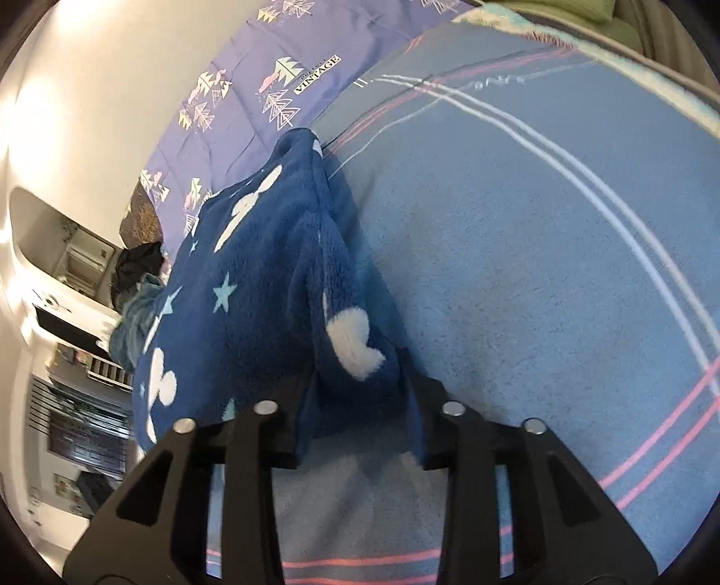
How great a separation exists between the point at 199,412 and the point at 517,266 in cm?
18.8

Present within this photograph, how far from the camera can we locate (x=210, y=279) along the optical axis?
0.597 ft

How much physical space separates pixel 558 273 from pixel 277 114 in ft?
2.681

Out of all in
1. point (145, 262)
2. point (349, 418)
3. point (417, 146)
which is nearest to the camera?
point (349, 418)

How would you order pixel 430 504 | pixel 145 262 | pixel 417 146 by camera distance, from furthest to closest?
pixel 145 262, pixel 417 146, pixel 430 504

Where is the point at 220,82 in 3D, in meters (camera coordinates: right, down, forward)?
(-0.558, -0.818, 0.774)

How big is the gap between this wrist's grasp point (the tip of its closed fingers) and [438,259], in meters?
0.062

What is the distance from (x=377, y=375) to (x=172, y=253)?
1.244 meters

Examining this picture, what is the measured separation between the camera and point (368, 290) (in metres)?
0.145

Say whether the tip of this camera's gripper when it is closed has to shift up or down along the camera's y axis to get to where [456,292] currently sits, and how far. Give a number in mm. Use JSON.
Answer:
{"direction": "up", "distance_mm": 34}

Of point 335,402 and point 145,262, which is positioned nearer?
point 335,402

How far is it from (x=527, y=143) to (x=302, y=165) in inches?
6.20

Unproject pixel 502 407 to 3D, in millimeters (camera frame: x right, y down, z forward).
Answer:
(53, 45, 84)

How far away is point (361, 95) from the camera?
32.5 centimetres

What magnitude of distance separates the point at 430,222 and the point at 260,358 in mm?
115

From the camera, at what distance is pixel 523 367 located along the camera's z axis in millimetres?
87

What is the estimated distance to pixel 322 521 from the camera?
0.321 ft

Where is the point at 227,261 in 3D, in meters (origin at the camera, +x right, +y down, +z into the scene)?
(-0.090, -0.017, 0.174)

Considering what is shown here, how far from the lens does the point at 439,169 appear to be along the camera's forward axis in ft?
0.516

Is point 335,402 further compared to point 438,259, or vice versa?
point 438,259

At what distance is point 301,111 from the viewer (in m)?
0.625

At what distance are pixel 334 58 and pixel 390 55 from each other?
0.620 ft

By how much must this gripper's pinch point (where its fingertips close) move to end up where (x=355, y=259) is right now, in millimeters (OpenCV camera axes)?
(-3, -52, 32)

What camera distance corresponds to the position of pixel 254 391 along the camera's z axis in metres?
0.131

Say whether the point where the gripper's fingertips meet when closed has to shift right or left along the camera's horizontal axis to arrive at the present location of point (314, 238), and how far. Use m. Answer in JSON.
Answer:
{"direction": "left", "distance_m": 0.024}

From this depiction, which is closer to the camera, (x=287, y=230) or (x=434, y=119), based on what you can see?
(x=287, y=230)

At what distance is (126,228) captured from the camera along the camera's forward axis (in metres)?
1.165
